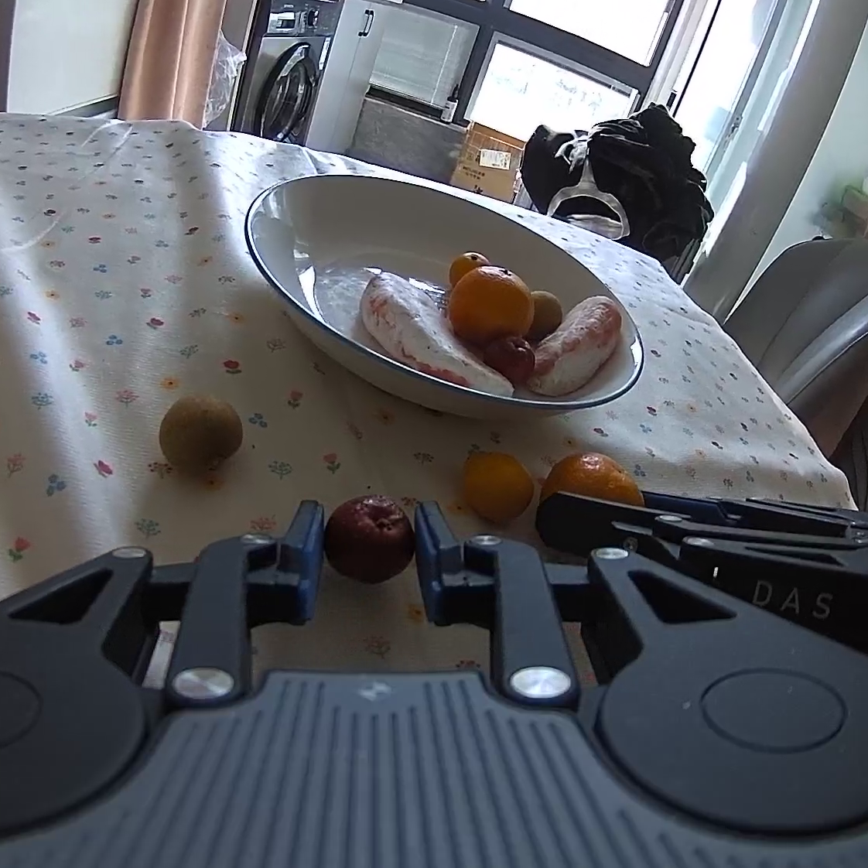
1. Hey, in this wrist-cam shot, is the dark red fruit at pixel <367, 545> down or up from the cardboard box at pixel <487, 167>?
down
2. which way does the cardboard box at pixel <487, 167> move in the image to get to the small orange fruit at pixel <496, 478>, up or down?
down
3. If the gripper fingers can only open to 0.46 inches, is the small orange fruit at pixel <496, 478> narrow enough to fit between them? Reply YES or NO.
NO
